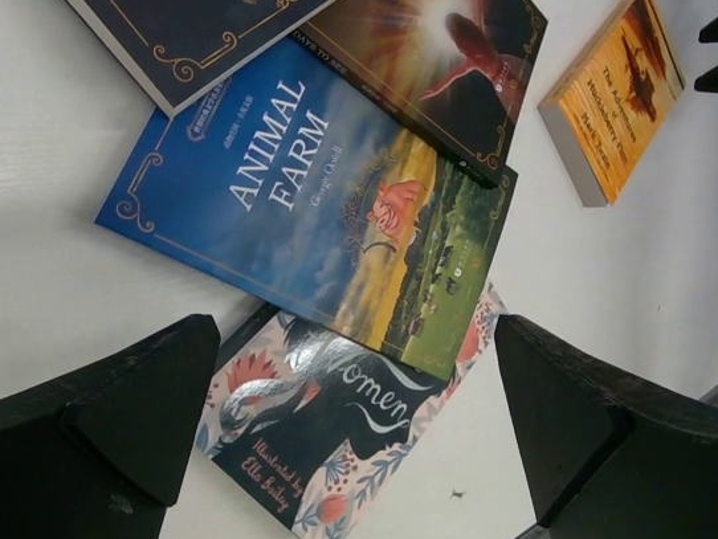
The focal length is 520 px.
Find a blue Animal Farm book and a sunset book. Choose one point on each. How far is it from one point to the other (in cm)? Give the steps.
Blue Animal Farm book: pixel (284, 186), depth ~ 25.5 cm
Sunset book: pixel (611, 103), depth ~ 43.0 cm
Gap across the image ~ 26.1 cm
Depth gap = 43.0 - 25.5 = 17.5 cm
Straight-line distance = sqrt(gap across the image**2 + depth gap**2) = sqrt(26.1**2 + 17.5**2) = 31.4 cm
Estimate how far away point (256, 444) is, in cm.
26.1
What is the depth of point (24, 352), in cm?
21.6
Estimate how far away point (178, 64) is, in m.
0.204
